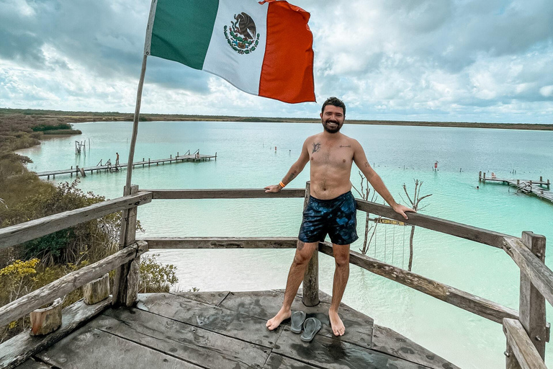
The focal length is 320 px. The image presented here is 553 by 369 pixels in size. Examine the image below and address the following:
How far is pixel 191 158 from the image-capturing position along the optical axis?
149ft

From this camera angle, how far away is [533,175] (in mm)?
40406

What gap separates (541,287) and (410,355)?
1.29m

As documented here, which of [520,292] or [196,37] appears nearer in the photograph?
[520,292]

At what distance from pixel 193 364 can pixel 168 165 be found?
134 ft

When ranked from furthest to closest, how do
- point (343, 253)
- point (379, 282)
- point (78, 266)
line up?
1. point (379, 282)
2. point (78, 266)
3. point (343, 253)

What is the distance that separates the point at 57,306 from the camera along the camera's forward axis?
2.46 metres

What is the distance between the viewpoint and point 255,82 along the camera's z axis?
11.6ft

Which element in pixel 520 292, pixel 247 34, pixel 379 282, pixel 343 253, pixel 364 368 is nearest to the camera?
pixel 520 292

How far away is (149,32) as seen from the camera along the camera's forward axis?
109 inches

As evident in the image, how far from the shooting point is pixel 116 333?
2.55 meters

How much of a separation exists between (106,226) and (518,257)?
11.7 meters

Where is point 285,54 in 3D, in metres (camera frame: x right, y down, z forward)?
(0.10, -1.48, 3.60)

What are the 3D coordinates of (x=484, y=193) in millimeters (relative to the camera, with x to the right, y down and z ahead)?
(19845, 860, 30094)

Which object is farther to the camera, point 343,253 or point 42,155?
point 42,155

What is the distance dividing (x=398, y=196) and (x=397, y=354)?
84.1 feet

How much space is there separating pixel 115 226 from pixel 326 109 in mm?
10585

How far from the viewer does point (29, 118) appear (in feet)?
221

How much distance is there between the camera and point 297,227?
1820cm

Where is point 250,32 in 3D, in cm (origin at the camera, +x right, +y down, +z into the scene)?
(-29, -166, 345)

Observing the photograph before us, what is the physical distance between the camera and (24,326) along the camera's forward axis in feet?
18.4

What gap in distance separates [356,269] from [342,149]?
1227 cm

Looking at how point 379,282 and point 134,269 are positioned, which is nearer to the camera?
point 134,269
